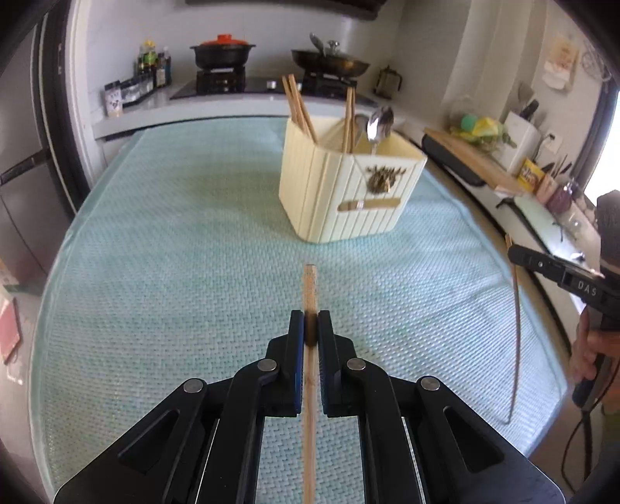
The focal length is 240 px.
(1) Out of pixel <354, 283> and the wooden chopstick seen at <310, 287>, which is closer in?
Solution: Measured from the camera, the closer of pixel <354, 283> and the wooden chopstick seen at <310, 287> is the wooden chopstick seen at <310, 287>.
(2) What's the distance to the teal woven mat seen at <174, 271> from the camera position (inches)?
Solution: The range from the camera to the teal woven mat seen at <174, 271> is 9.4 inches.
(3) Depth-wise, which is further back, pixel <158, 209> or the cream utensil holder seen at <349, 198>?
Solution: Of pixel <158, 209> and the cream utensil holder seen at <349, 198>, the more distant from the viewpoint is pixel <158, 209>.
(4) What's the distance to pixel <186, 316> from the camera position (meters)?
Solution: The camera is separated from pixel <186, 316> by 0.210 meters.
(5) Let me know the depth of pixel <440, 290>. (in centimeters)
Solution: The estimated depth of pixel <440, 290> from the camera is 28.6 centimeters.
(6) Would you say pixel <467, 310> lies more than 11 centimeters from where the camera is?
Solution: Yes
